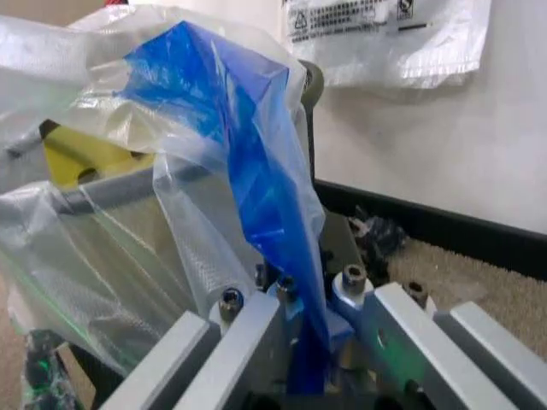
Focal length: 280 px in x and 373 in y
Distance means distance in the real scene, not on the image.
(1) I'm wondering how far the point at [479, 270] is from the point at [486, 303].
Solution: 4.8 centimeters
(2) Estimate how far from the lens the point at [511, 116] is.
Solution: 32.9 centimeters
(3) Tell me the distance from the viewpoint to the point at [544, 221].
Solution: 34.2 centimeters
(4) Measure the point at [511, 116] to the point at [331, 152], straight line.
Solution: 26.2 centimeters
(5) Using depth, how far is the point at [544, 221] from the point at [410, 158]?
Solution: 16.7 centimeters
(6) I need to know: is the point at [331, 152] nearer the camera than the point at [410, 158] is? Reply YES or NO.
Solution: NO
